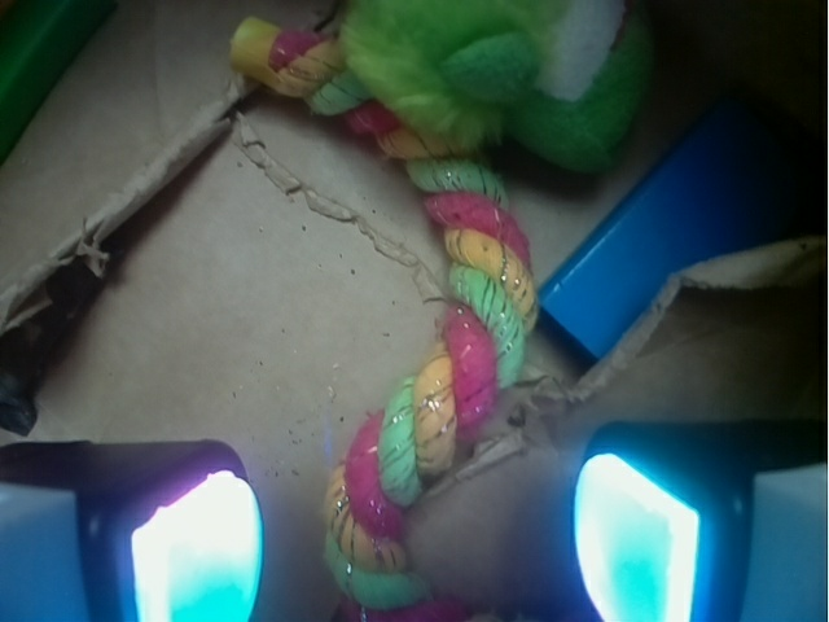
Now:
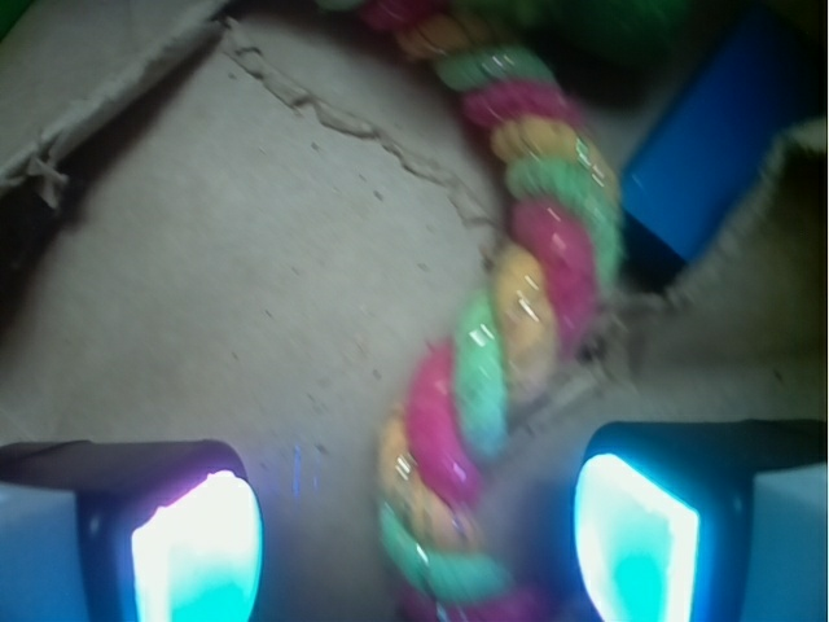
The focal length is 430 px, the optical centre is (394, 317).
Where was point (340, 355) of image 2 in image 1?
[314, 402]
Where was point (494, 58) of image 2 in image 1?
[446, 172]
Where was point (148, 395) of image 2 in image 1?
[168, 420]
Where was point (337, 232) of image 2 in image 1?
[318, 302]
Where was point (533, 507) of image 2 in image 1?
[456, 539]
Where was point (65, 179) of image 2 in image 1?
[107, 256]
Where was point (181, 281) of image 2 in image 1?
[196, 334]
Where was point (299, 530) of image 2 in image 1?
[275, 533]
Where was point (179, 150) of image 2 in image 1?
[196, 228]
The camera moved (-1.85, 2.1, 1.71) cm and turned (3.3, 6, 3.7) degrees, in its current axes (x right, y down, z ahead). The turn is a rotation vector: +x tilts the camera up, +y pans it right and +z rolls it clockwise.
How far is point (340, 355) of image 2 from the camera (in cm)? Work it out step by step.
In image 1: (314, 402)
Lens distortion: small
Without the rotation = (314, 402) rotated by (-3.3, -6, -3.7) degrees = (272, 437)
Shift in y = 437 - 355 = 82 px
Pixels from centre = 437 - 317 = 120 px
Depth = (focal length * move down - pixels from centre * move ahead) / shift = (430 * 2.1 - 120 * 1.71) / 82 = (903 - 205.2) / 82 = 697.8 / 82 = 8.5 cm
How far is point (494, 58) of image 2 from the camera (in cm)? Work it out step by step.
In image 1: (446, 172)
Lens distortion: small
Without the rotation = (446, 172) rotated by (-3.3, -6, -3.7) degrees = (392, 198)
Shift in y = 198 - 58 = 140 px
Pixels from centre = 198 - 317 = -119 px
Depth = (focal length * move down - pixels from centre * move ahead) / shift = (430 * 2.1 - (-119) * 1.71) / 140 = (903 - (-203.49)) / 140 = 1106.49 / 140 = 7.9 cm
